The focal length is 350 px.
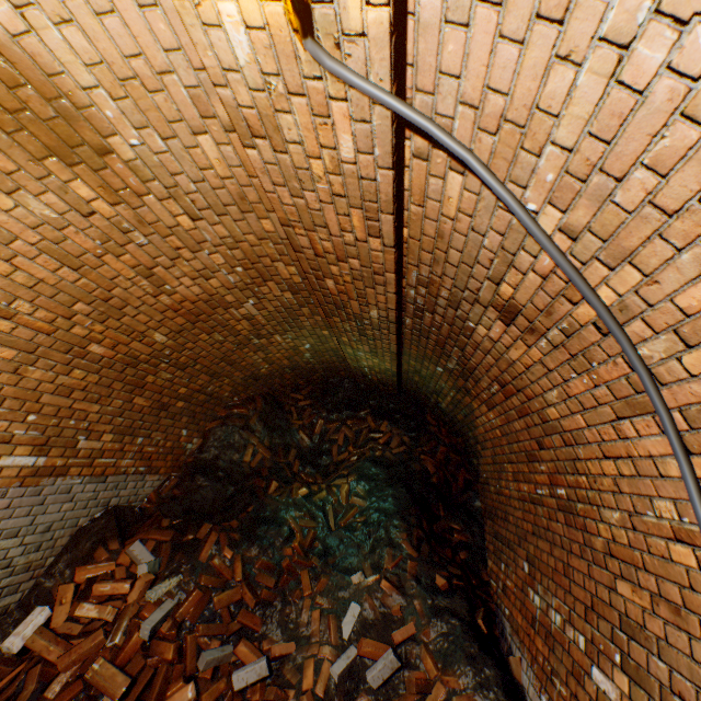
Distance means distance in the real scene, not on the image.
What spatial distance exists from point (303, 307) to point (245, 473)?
9.79 feet

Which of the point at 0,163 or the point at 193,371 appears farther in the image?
the point at 193,371

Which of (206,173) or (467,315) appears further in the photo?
(467,315)

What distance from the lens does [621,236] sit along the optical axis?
124 cm

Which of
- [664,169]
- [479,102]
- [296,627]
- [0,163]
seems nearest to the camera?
[664,169]

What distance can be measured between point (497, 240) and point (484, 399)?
2.17 metres

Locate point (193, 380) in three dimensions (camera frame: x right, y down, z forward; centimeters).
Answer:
(-203, 39, 453)

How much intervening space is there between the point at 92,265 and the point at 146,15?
1731 mm

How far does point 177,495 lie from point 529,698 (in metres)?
4.36

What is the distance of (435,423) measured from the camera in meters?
6.32

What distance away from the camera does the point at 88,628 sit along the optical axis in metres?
3.05

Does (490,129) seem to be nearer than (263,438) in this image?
Yes

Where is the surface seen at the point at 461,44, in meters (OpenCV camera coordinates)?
(0.37, -1.01, 1.15)

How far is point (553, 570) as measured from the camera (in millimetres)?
2846

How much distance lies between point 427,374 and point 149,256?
343cm

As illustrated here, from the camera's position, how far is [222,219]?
255 cm

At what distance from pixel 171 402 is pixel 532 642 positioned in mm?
4494

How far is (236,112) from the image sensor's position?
1.63 meters

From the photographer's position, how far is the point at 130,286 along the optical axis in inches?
114

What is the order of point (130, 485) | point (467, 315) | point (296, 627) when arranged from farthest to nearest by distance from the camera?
point (130, 485)
point (296, 627)
point (467, 315)

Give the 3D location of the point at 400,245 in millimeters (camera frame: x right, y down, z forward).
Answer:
(339, -712, 2385)

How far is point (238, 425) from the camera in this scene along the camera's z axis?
5.62m

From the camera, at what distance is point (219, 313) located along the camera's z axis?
375cm
